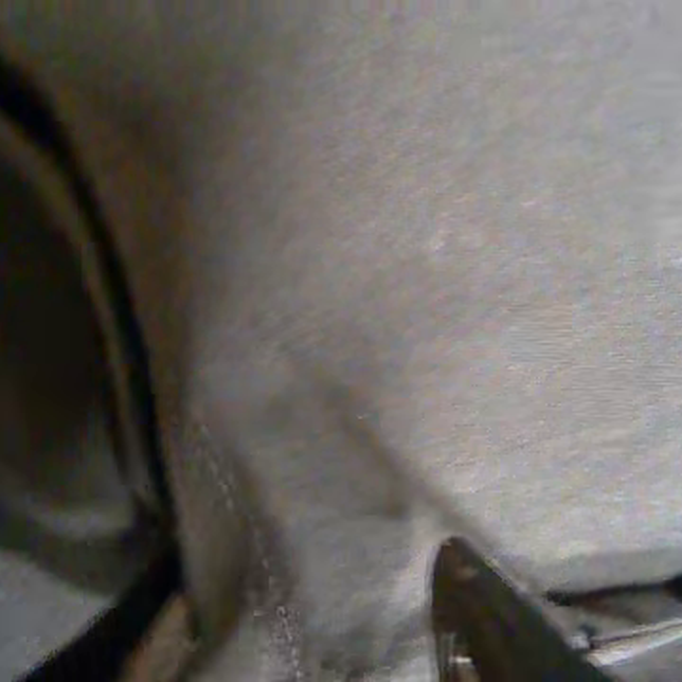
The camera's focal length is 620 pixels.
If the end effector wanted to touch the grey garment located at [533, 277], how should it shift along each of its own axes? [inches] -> Right by 1.5 inches, up by 1.3 inches, forward by 1.5 inches
